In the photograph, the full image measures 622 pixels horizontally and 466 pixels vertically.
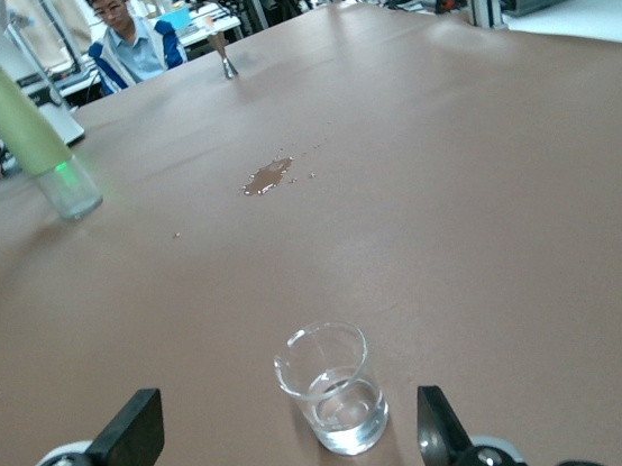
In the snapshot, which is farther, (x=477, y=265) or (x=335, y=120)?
(x=335, y=120)

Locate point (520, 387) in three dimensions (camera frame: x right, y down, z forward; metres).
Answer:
(0.115, 0.085, 0.234)

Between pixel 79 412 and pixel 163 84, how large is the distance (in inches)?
55.95

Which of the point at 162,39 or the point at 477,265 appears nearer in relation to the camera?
the point at 477,265

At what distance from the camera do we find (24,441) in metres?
0.332

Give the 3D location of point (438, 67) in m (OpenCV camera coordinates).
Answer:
(0.208, -0.269, 0.702)

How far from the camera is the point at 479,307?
287mm

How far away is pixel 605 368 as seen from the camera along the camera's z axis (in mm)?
225

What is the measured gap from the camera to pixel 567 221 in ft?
1.060

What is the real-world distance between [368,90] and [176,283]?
0.470 metres

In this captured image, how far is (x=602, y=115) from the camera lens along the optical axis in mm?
427

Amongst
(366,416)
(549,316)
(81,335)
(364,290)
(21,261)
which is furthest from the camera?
(21,261)

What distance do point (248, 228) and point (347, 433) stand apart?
0.957 ft

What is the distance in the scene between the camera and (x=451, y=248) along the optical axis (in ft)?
1.126

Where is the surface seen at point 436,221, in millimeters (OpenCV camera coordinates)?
(110, -10, 379)

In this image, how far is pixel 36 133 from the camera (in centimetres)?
63.6

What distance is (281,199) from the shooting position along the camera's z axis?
0.514 m

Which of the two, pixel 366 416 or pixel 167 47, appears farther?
pixel 167 47

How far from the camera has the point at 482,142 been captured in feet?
1.517

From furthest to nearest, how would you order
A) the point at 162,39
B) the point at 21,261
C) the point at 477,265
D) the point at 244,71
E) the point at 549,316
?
the point at 162,39 → the point at 244,71 → the point at 21,261 → the point at 477,265 → the point at 549,316

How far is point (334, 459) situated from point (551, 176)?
297 mm

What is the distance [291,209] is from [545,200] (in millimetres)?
252

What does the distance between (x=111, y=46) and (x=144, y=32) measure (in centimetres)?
17.5
